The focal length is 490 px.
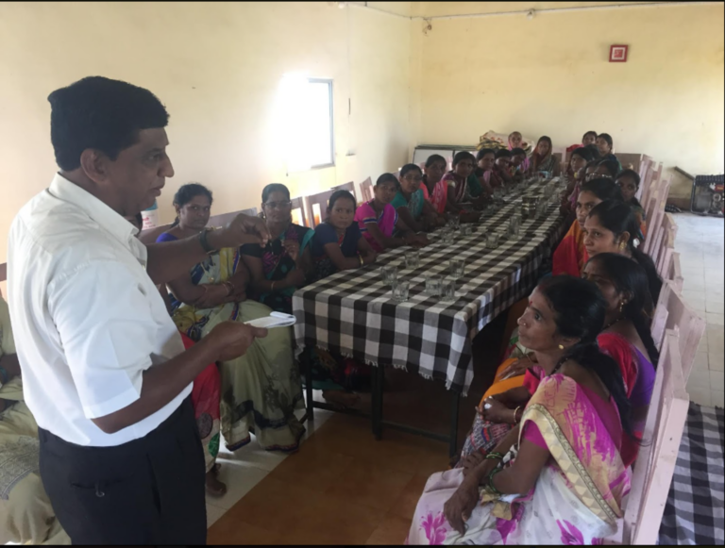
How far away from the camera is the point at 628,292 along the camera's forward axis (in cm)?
141

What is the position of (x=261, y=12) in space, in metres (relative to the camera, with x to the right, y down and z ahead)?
(-0.25, -0.65, 1.21)

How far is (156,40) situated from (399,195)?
1.55 m

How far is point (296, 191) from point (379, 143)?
2.13 meters

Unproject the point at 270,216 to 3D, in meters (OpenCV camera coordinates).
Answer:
(-0.43, -0.27, 2.29)

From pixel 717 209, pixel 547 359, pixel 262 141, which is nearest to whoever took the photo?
pixel 547 359

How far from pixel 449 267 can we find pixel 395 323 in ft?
1.60

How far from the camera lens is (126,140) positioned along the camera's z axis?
0.83 meters

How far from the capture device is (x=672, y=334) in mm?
1069

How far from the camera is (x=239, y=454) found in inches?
79.0

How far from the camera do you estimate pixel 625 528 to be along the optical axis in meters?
1.04

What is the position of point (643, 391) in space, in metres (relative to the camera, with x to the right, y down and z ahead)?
(0.72, 0.30, 1.25)

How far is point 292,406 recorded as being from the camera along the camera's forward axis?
2.06 meters

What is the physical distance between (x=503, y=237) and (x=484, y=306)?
100 centimetres

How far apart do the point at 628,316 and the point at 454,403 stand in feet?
2.33

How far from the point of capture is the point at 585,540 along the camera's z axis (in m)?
0.99

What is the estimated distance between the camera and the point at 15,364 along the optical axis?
1.57m

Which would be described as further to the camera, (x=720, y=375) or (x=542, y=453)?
(x=720, y=375)

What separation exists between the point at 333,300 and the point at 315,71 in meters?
3.70

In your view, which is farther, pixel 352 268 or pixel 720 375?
pixel 720 375

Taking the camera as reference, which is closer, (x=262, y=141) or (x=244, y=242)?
(x=244, y=242)

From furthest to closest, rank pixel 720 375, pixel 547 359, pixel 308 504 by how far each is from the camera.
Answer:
pixel 720 375 > pixel 308 504 > pixel 547 359

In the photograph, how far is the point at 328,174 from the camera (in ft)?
18.8
